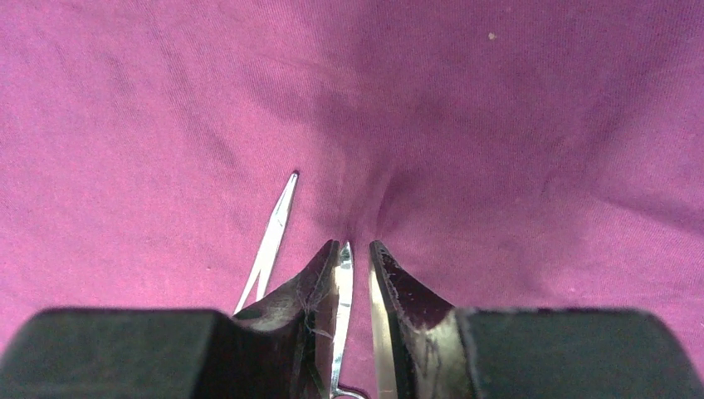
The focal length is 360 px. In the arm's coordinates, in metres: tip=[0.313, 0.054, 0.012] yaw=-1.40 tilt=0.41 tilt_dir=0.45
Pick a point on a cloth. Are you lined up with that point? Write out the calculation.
Cloth: pixel (485, 125)
Where the gripper would land: (355, 238)
Gap right in the image ≈ 0.046 m
Gap up in the image ≈ 0.051 m
Image right, in the arm's axes = (cos(yaw), sin(yaw)) = (cos(-1.40), sin(-1.40)) = (0.170, -0.985)
Image up, in the arm's axes = (-sin(yaw), cos(yaw)) = (0.985, 0.170)
Move = gap right × image right + gap up × image up = 0.046 × (0.170, -0.985) + 0.051 × (0.985, 0.170) = (0.058, -0.037) m
Target = tip + move = (0.313, 0.054) + (0.058, -0.037) = (0.371, 0.017) m
Distance to move = √(0.058² + (-0.037)²) = 0.069 m
Lined up (within 0.02 m)? 0.069 ≥ 0.02, so no
